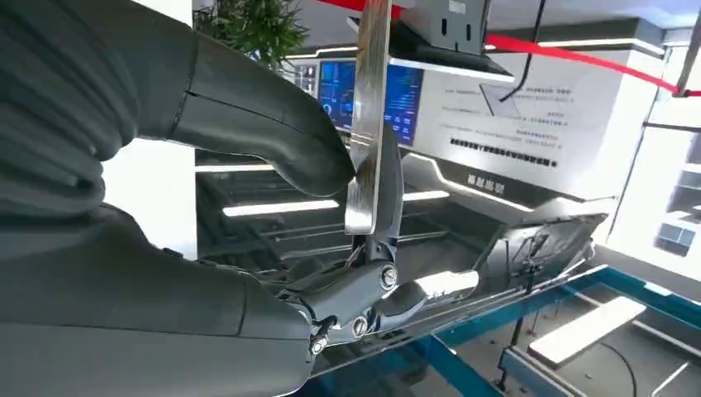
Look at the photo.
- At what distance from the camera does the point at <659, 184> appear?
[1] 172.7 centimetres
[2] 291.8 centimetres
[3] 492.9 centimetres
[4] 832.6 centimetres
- 3
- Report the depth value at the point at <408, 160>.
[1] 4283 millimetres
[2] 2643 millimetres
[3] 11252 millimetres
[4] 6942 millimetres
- 4
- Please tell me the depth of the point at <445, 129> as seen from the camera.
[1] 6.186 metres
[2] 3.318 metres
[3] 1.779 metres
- 1
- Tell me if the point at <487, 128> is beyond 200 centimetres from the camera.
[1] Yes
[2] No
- 1
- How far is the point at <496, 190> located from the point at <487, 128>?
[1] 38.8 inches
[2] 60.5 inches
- 1
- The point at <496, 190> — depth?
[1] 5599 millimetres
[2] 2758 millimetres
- 1
